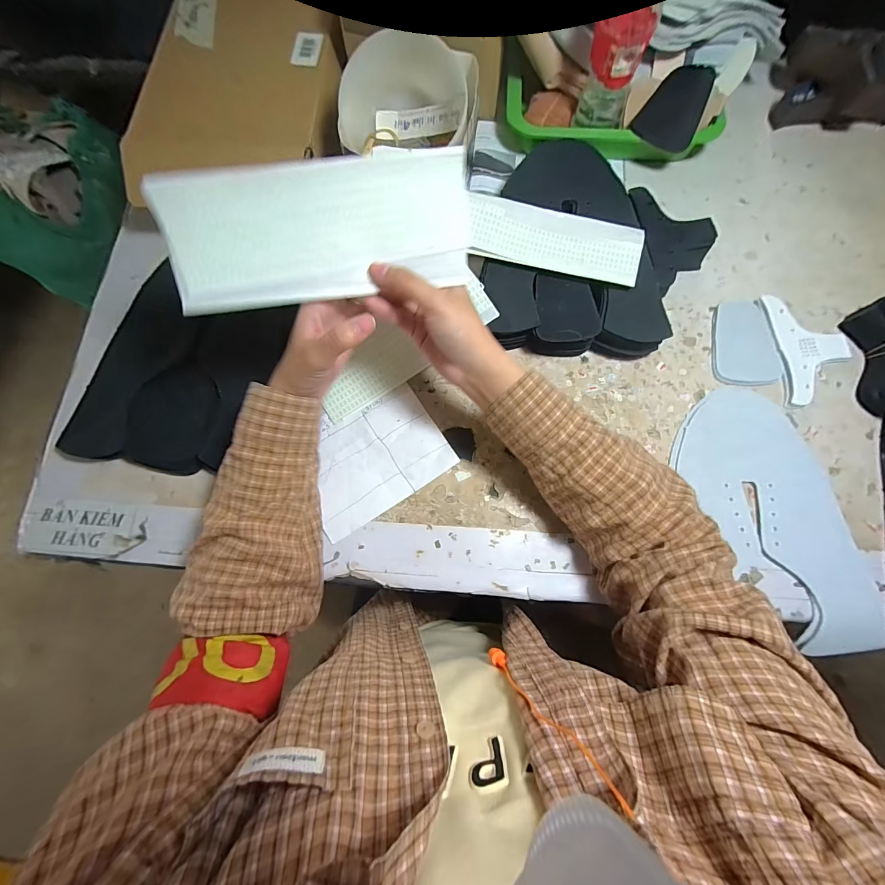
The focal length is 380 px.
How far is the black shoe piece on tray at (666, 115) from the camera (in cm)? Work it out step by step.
Edges: (710, 67), (650, 145)
True size ~ 11.6 cm
Size in pixels = sqrt((710 - 650)**2 + (145 - 67)**2) = 98 px
Depth = focal length * true size / size in pixels = 380 * 11.6 / 98 = 45.0 cm
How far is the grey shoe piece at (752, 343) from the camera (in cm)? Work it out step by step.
Edges: (748, 301), (748, 386)
True size ~ 9.2 cm
Size in pixels = 386 - 301 = 85 px
Depth = focal length * true size / size in pixels = 380 * 9.2 / 85 = 41.1 cm
